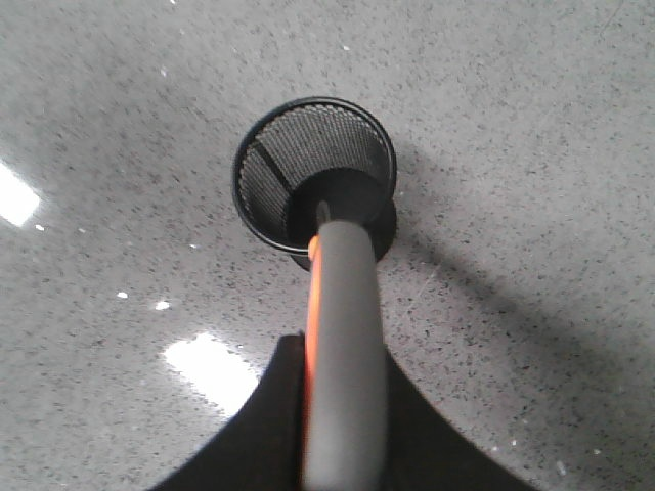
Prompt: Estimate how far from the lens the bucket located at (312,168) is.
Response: Around 13.9 in.

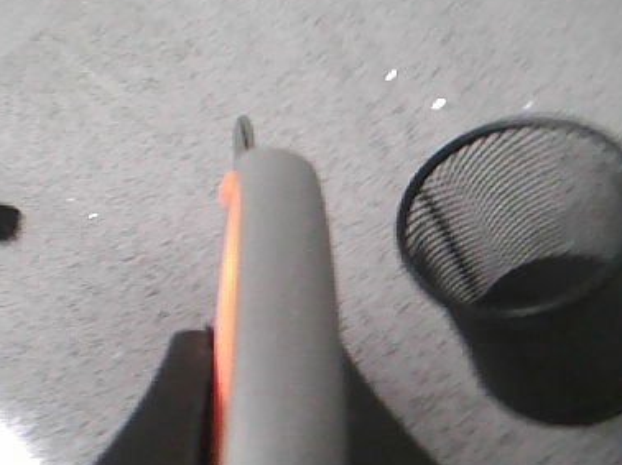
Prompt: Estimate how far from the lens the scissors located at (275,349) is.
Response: Around 2.8 in.

